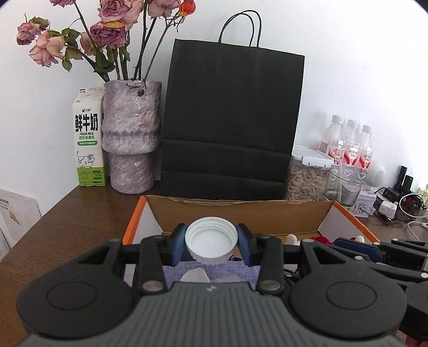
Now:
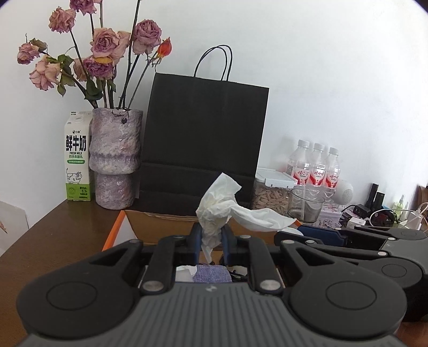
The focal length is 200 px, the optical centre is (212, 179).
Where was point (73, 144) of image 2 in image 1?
[83, 124]
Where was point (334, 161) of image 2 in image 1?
[367, 140]
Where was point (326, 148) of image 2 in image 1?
[359, 126]
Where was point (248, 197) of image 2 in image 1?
[283, 177]
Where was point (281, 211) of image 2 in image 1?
[316, 193]
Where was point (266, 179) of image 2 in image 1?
[303, 157]
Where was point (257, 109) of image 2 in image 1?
[293, 79]
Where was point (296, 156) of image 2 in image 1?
[330, 133]
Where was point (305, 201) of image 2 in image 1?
[342, 182]
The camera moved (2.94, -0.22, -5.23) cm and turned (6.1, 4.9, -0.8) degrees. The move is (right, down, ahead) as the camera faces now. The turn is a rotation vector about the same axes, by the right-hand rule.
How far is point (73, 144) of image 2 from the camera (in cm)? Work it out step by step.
Match in image 1: (83, 124)
Lens distortion: too large to triangulate
Depth by eye: about 40.4 cm
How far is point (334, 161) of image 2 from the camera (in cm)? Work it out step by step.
Match in image 1: (367, 140)
Lens distortion: too large to triangulate
Depth by eye: about 53.5 cm
